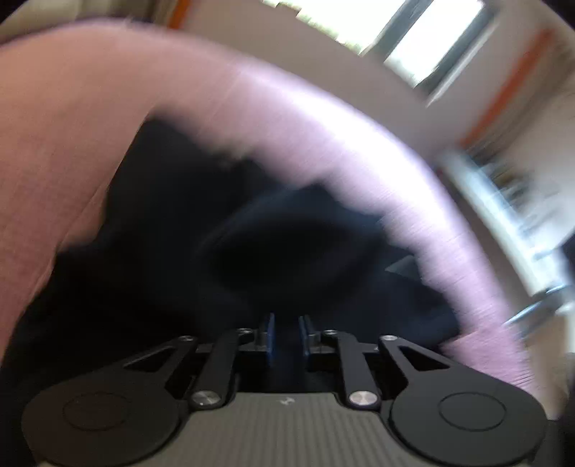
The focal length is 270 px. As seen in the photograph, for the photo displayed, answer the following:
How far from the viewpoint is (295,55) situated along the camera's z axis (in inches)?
51.11

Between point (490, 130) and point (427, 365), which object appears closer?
point (427, 365)

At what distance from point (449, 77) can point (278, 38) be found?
46.85 inches

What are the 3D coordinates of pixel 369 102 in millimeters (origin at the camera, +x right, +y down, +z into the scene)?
(554, -1024, 1495)

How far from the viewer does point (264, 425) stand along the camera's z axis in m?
0.052

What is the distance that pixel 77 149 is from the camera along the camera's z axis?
0.603ft

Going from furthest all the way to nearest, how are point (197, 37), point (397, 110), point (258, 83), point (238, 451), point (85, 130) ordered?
point (397, 110) → point (197, 37) → point (258, 83) → point (85, 130) → point (238, 451)

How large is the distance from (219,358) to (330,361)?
0.041 m

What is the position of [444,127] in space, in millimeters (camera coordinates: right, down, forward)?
(1164, -956, 1549)

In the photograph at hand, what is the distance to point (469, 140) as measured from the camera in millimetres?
1557

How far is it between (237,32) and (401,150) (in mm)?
1218

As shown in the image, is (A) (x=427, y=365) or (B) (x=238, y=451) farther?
(A) (x=427, y=365)

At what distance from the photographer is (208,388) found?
0.063m

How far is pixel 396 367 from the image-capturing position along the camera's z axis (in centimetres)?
7.3

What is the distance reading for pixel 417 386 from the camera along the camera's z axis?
6.1cm

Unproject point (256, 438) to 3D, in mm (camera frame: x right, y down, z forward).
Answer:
(-6, 38, 48)

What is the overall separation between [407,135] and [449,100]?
1.470ft

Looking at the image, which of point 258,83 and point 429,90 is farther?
point 429,90

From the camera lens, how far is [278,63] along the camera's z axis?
4.371 ft

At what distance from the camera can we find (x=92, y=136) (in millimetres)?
201

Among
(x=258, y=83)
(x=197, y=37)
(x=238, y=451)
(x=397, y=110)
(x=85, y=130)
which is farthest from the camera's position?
(x=397, y=110)

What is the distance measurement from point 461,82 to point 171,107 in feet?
6.566

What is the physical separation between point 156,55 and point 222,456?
2.260 ft
